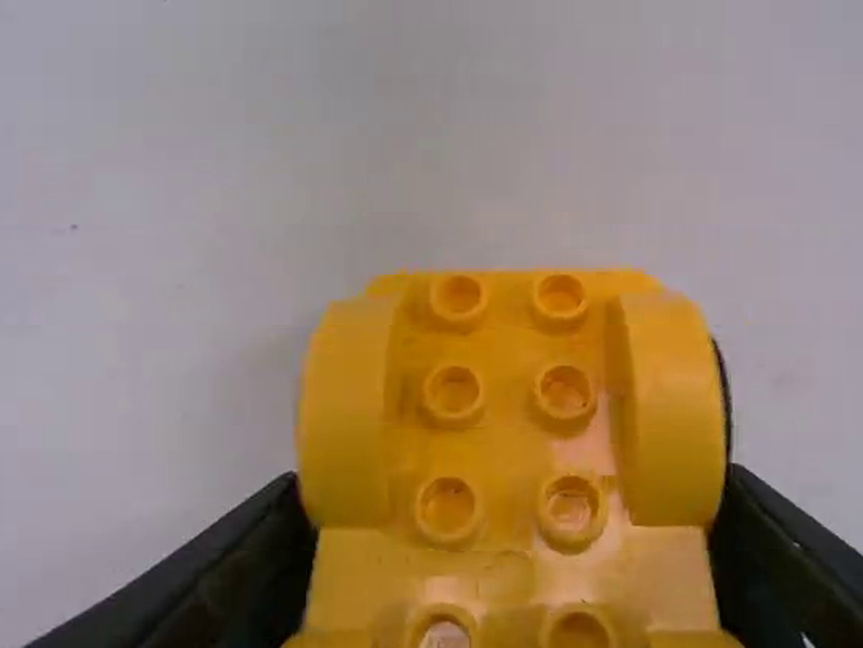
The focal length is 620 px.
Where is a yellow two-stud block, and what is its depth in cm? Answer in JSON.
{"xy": [510, 432], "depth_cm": 8.5}
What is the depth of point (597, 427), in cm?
8.5
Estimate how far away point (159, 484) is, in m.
0.107
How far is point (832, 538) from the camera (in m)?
0.070
